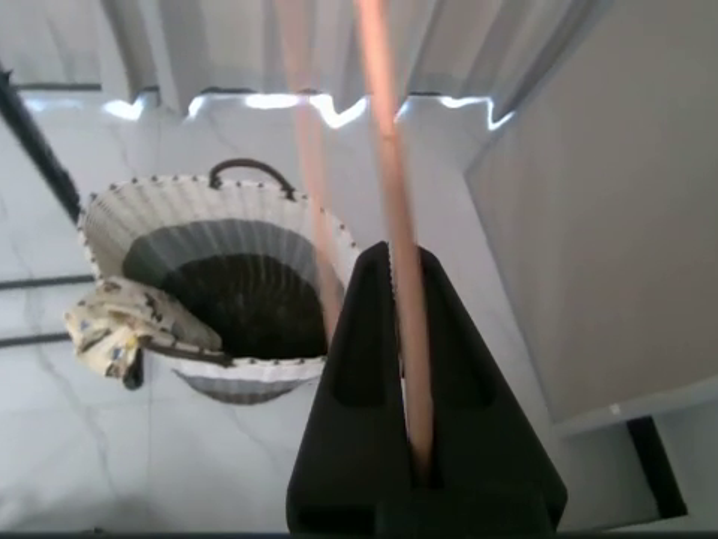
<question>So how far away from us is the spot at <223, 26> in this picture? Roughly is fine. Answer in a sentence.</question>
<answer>From the lens, the spot at <223, 26> is about 1.27 m away.</answer>
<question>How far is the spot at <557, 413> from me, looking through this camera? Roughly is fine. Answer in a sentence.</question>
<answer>The distance between the camera and the spot at <557, 413> comes out to 1.22 m.</answer>
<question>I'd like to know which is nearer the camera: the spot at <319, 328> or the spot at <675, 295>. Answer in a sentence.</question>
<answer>The spot at <319, 328> and the spot at <675, 295> differ in depth, and the closer of them is the spot at <675, 295>.</answer>
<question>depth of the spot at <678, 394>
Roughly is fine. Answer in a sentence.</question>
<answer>The distance from the camera to the spot at <678, 394> is 0.92 m.</answer>
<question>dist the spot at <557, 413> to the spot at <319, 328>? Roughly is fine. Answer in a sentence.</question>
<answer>The distance from the spot at <557, 413> to the spot at <319, 328> is 0.64 m.</answer>
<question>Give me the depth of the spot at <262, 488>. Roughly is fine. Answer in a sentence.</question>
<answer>From where the picture was taken, the spot at <262, 488> is about 1.06 m away.</answer>
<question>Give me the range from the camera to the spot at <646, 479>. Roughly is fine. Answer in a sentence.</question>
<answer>The spot at <646, 479> sits 1.21 m from the camera.</answer>
